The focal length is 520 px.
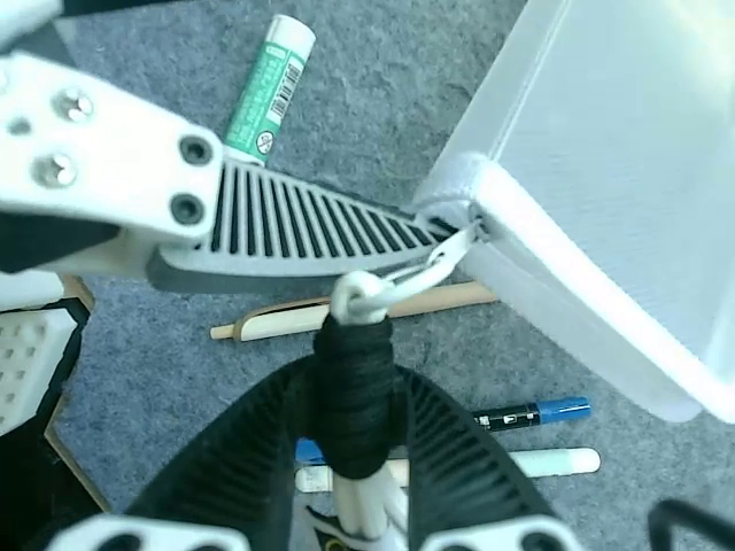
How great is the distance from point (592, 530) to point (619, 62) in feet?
0.743

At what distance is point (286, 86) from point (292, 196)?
137mm

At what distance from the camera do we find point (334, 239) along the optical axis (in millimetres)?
108

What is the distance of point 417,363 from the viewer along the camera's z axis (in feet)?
0.805

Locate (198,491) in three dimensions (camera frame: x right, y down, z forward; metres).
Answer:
(-0.029, 0.035, 0.083)

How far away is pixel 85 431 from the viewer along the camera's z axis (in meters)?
0.237

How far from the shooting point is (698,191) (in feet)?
0.823

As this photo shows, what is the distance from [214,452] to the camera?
9.1 cm

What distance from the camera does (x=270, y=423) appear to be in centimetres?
10.1

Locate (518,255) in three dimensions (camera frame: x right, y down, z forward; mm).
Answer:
(35, -5, 132)

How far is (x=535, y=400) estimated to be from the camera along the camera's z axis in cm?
25.1

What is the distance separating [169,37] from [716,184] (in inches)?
10.47

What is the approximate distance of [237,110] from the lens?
222 millimetres

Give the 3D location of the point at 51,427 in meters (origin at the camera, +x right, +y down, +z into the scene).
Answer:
(-0.150, 0.069, 0.236)

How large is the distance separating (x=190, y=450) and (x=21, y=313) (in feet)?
0.558

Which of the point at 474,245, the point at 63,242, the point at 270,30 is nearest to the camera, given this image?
the point at 63,242

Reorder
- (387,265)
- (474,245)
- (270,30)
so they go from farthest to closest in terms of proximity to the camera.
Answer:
(270,30)
(474,245)
(387,265)

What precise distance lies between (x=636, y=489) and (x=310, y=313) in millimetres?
182

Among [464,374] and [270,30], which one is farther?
[464,374]

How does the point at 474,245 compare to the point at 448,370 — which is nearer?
the point at 474,245

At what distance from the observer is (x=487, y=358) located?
24.8 cm

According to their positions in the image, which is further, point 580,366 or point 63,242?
point 580,366

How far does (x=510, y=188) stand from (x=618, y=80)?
6.45 inches
